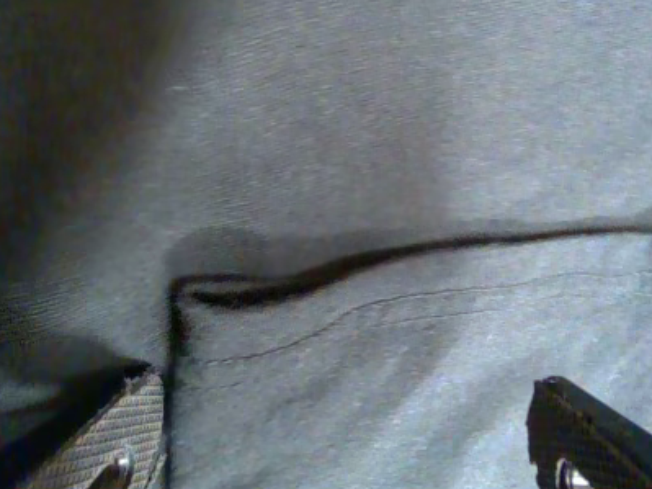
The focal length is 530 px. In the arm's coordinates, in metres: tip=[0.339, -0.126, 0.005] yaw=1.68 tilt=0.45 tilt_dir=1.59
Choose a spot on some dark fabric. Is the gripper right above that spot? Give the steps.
Dark fabric: pixel (309, 116)
Spot straight below the gripper: (320, 352)
Offset right in the picture ~ -0.001 m
Offset up in the picture ~ 0.048 m
Picture right, in the arm's axes = (cos(yaw), sin(yaw)) = (cos(1.68), sin(1.68)) = (-0.109, 0.994)
Picture up, in the arm's axes = (-sin(yaw), cos(yaw)) = (-0.994, -0.109)
Move = offset right * picture right + offset up * picture up = -0.001 * (-0.109, 0.994) + 0.048 * (-0.994, -0.109) = (-0.048, -0.006) m
Target = tip + move = (0.339, -0.126) + (-0.048, -0.006) = (0.291, -0.132) m
Distance to move = sqrt((-0.048)**2 + (-0.006)**2) = 0.048 m
Lined up (within 0.02 m)? 0.048 >= 0.02, so no
